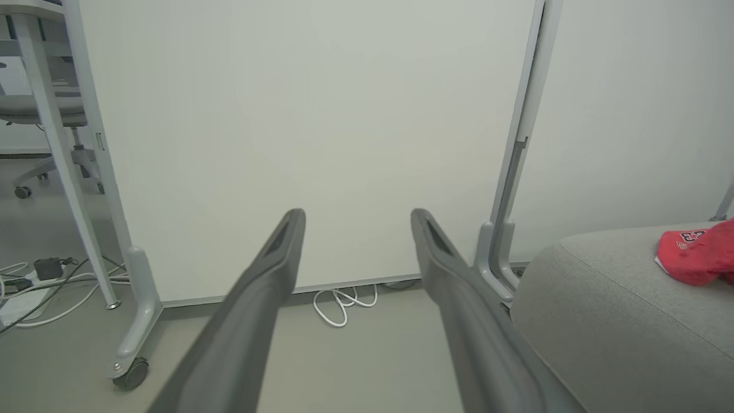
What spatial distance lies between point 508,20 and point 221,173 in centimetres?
76.5

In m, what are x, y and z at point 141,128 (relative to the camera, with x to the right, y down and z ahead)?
(-0.470, -0.145, 0.566)

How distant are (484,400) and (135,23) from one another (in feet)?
2.438

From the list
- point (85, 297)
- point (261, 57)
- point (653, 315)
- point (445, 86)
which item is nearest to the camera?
point (653, 315)

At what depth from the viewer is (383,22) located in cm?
60.0

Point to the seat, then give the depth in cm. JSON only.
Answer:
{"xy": [608, 320], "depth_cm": 42.8}

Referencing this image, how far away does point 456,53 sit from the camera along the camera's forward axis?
0.658 meters

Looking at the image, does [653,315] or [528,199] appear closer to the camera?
[653,315]

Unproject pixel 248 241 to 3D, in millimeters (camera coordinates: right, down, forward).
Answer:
(-302, 110, 707)

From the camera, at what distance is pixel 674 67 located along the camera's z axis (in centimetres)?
80.6

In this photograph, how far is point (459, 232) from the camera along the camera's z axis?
848 mm

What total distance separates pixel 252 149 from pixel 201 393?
0.641 meters

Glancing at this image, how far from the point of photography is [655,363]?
0.358 m

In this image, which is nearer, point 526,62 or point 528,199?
point 526,62

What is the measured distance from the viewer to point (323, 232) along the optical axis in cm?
74.7

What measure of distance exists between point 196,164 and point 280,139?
0.193m

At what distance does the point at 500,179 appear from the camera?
816 millimetres

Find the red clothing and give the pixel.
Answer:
[691,257]

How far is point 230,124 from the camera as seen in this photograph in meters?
0.603
